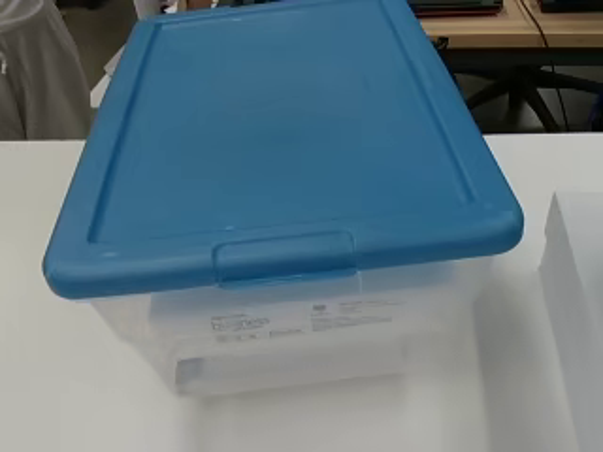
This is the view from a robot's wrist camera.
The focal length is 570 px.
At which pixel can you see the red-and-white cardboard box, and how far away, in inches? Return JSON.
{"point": null, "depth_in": null}
Give a pixel on a blue lid, and its distance along the optical axis in inches. Return JSON.
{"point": [283, 142], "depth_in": 16.8}
